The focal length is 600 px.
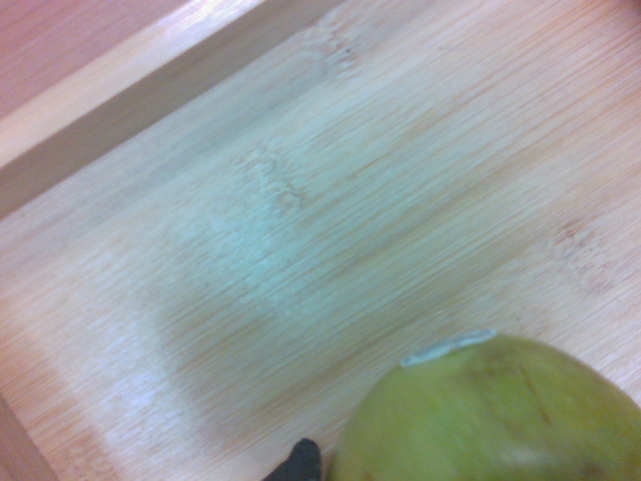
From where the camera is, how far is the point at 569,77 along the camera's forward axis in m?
0.123

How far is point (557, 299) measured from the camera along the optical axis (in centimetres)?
12.3

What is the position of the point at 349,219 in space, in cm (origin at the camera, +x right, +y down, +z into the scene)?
(0.6, -0.4, 12.2)

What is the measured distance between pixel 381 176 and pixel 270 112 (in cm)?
2.5

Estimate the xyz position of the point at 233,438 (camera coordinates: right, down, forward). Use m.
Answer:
(-0.017, 0.039, 0.121)

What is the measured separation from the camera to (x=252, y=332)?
0.121 metres

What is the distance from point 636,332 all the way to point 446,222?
0.146 ft

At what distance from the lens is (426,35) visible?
0.122 meters

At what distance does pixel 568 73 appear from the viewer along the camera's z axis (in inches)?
4.86

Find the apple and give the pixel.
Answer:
[490, 411]

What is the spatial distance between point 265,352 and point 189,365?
0.015 meters

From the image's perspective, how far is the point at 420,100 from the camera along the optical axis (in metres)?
0.122

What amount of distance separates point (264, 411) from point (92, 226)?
5.0 centimetres

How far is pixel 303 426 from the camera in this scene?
4.79 inches

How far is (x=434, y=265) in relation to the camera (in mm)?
123
